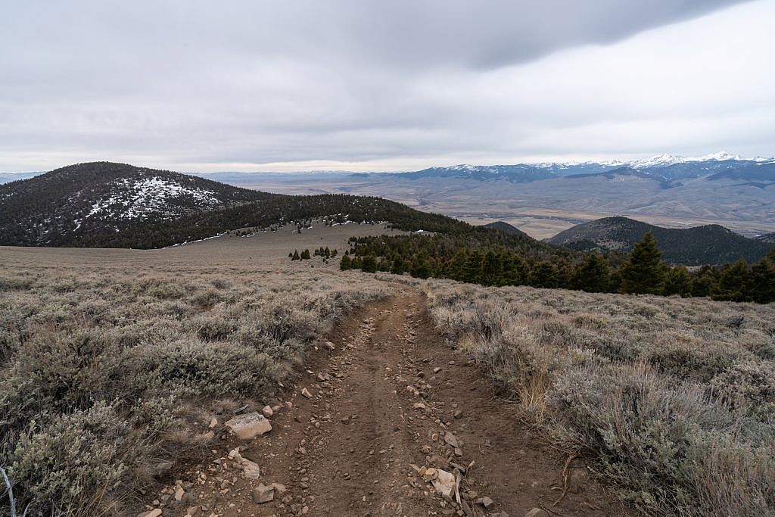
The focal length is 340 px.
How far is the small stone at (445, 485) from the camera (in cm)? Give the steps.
Endpoints: (444, 470), (444, 497)
Actual span ≈ 27.8 cm
Apparent span = 497 − 470 = 27 px
Depth = focal length × actual span / apparent span = 340 × 27.8 / 27 = 350.1 cm
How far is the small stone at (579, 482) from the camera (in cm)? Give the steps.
Endpoints: (576, 468), (576, 493)
Actual span ≈ 24.5 cm
Apparent span = 493 − 468 = 25 px
Depth = focal length × actual span / apparent span = 340 × 24.5 / 25 = 333.2 cm
